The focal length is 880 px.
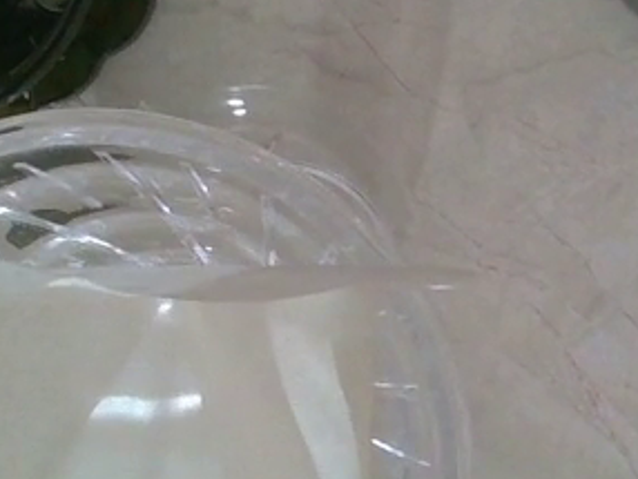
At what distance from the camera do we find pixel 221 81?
0.302m

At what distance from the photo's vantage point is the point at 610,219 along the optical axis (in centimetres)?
30.3

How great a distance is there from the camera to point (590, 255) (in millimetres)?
305

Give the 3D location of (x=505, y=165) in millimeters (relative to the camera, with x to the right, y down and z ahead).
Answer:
(65, -26, 302)

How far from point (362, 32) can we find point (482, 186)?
6.7cm

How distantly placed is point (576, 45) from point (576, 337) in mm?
102

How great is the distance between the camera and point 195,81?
0.993ft

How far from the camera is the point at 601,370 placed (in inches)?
12.27

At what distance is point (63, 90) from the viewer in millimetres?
296

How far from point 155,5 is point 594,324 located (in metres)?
0.189

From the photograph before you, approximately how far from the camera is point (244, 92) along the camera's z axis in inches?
11.91

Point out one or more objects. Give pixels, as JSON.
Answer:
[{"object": "clear glass dripper", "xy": [141, 210]}]

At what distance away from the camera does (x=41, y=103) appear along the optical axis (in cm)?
29.9

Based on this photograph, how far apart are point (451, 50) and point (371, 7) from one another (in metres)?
0.031

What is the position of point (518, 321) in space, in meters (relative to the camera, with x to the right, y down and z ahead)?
(0.071, 0.029, 0.310)
